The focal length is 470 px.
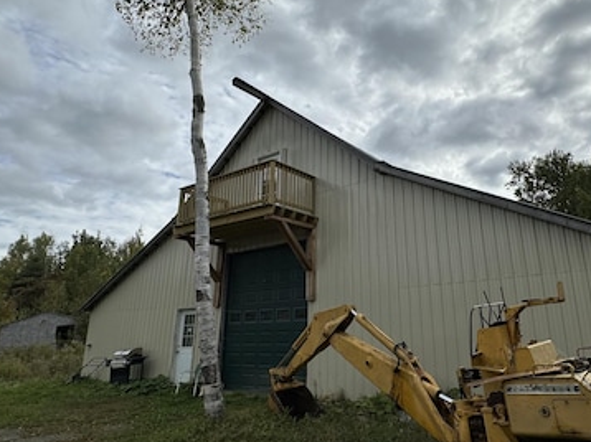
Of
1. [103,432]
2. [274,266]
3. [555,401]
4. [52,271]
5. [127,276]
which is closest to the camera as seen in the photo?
[555,401]

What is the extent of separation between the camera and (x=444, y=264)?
369 inches

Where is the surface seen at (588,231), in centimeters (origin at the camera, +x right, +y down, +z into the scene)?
(497, 20, 738)

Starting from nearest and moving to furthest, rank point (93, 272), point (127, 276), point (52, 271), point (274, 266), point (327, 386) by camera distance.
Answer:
point (327, 386)
point (274, 266)
point (127, 276)
point (93, 272)
point (52, 271)

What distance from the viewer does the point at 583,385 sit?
3494mm

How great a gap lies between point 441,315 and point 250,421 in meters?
4.04

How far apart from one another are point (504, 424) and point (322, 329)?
2940 mm

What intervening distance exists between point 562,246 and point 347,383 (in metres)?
5.47

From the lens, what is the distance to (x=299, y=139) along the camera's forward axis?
13.2 m

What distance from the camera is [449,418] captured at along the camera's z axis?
4.85 m

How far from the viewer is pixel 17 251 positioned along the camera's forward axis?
176 feet

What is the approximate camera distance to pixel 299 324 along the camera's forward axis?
1212 cm

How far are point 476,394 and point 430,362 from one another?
482cm

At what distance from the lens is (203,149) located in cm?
1104

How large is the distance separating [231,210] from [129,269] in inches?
243

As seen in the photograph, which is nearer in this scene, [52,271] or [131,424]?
[131,424]

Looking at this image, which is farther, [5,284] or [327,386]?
[5,284]

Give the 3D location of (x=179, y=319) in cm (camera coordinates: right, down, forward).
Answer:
(-328, 287, 1478)

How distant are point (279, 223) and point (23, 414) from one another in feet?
23.1

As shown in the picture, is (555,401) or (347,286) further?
(347,286)

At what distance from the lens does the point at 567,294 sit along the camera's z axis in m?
7.62

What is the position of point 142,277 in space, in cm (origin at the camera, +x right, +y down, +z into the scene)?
(-474, 181, 1633)

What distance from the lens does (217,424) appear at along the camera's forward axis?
8.83 m
